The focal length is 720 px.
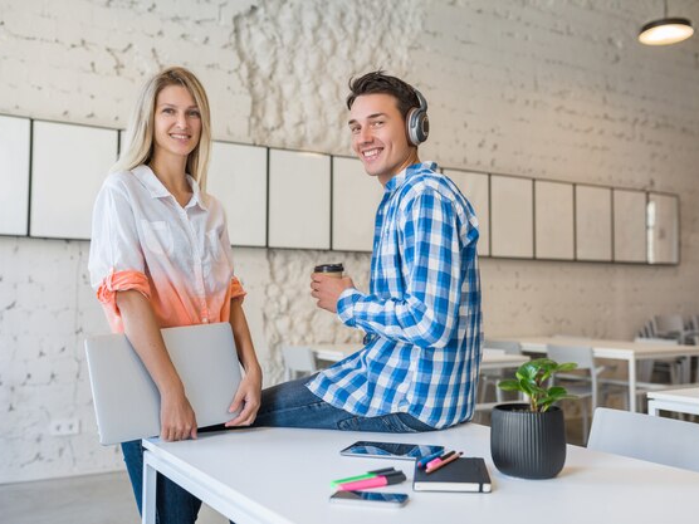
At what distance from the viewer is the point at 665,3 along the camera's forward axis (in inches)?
289

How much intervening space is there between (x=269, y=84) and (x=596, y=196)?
3321 millimetres

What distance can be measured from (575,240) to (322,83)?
276cm

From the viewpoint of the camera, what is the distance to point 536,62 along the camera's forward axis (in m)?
6.35

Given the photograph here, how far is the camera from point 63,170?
4229mm

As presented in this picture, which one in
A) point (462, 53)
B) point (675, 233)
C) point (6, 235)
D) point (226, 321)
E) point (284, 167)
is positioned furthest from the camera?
point (675, 233)

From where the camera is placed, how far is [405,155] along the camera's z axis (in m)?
1.68

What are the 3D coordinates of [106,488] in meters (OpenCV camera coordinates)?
(-1.32, 1.23, 3.93)

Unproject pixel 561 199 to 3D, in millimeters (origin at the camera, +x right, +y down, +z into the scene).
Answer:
(1886, -560, 6366)

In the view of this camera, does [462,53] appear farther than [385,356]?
Yes

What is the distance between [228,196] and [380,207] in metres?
3.18

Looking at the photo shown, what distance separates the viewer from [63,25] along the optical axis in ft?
14.2

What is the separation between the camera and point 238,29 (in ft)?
16.1

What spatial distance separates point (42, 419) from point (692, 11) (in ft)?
24.2

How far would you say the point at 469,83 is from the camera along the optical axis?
593cm

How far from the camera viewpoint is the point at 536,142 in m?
6.32

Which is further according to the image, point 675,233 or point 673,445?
point 675,233

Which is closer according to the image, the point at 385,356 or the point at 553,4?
the point at 385,356

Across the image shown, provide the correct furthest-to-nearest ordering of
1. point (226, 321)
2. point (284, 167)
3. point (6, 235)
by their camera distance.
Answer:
point (284, 167) > point (6, 235) > point (226, 321)

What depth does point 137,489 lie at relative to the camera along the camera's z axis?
1.68m

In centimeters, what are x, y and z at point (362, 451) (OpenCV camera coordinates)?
(3, 36, 137)

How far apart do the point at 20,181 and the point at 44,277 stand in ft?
1.84

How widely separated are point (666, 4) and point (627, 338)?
3.49 metres
